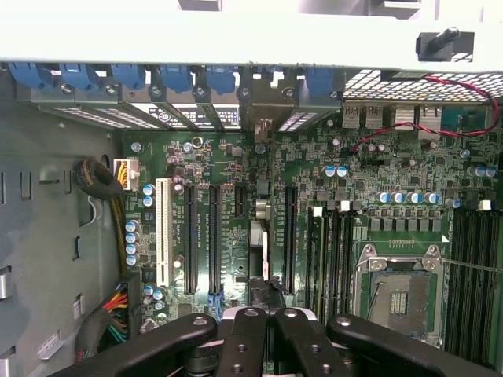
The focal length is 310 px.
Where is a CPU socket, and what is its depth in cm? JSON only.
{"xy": [401, 295], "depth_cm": 26.2}
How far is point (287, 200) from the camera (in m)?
0.252
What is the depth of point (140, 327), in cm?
25.5
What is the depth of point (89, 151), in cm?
20.9
